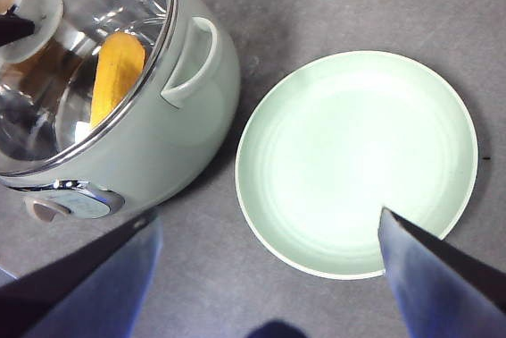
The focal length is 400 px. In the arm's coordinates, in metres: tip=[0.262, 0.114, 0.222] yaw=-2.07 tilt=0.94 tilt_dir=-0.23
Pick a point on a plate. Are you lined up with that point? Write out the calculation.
Plate: at (357, 163)
Where the gripper would land, going straight down: (363, 305)
Gap right in the picture ≈ 0.010 m
Gap up in the picture ≈ 0.114 m
Picture right, in the arm's axes = (cos(yaw), sin(yaw)) = (cos(-2.07), sin(-2.07)) = (-0.479, -0.878)
Picture up, in the arm's axes = (-sin(yaw), cos(yaw)) = (0.878, -0.479)
Move = gap right × picture right + gap up × picture up = 0.010 × (-0.479, -0.878) + 0.114 × (0.878, -0.479) = (0.095, -0.063) m
Goal = tip + move = (0.262, 0.114) + (0.095, -0.063) = (0.357, 0.051) m
Distance to move = √(0.095² + (-0.063)²) = 0.114 m
Lined up (within 0.02 m)? 0.114 ≥ 0.02, so no
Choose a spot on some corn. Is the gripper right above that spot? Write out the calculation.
Corn: at (119, 79)
Where the gripper would land, going straight down: (363, 305)
Gap right in the picture ≈ -0.200 m
Gap up in the picture ≈ 0.201 m
Picture right, in the arm's axes = (cos(yaw), sin(yaw)) = (cos(-2.07), sin(-2.07)) = (-0.479, -0.878)
Picture up, in the arm's axes = (-sin(yaw), cos(yaw)) = (0.878, -0.479)
Move = gap right × picture right + gap up × picture up = -0.200 × (-0.479, -0.878) + 0.201 × (0.878, -0.479) = (0.272, 0.079) m
Goal = tip + move = (0.262, 0.114) + (0.272, 0.079) = (0.534, 0.193) m
Distance to move = √(0.272² + 0.079²) = 0.283 m
Lined up (within 0.02 m)? 0.283 ≥ 0.02, so no
